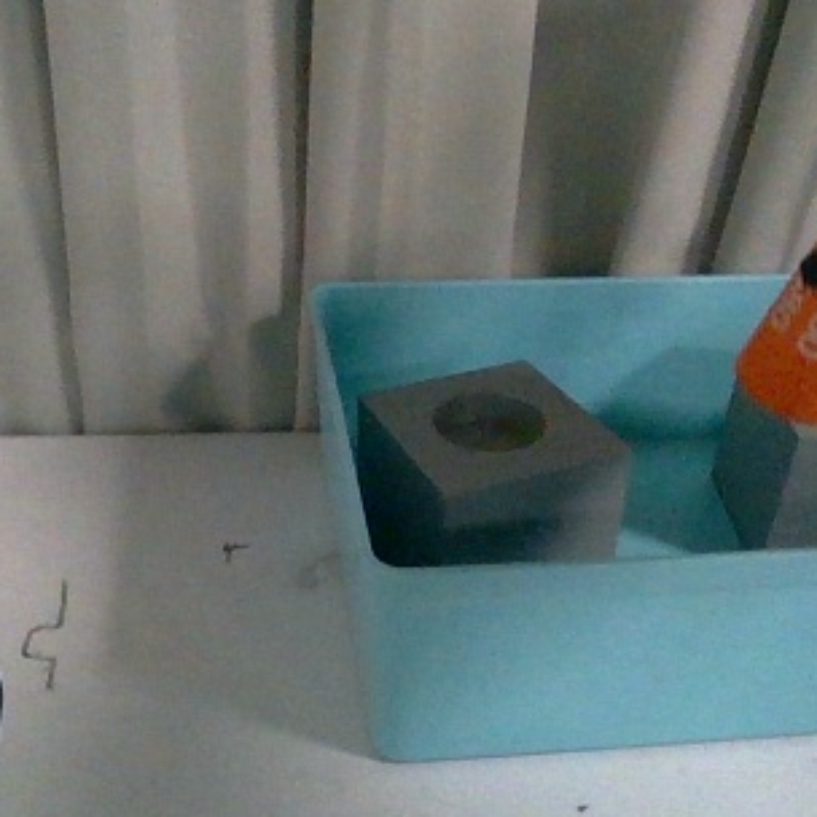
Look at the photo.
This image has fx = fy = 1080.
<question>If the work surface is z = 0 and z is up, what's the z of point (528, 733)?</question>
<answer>1.8 cm</answer>
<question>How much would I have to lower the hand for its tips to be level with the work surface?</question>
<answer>25.7 cm</answer>
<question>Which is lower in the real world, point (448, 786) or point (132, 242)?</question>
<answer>point (448, 786)</answer>
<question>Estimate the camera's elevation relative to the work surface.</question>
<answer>32.7 cm</answer>
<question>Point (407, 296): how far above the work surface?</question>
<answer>10.4 cm</answer>
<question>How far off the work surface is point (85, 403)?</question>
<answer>2.6 cm</answer>
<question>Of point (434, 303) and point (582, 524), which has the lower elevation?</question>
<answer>point (582, 524)</answer>
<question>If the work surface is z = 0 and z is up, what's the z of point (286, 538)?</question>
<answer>0.0 cm</answer>
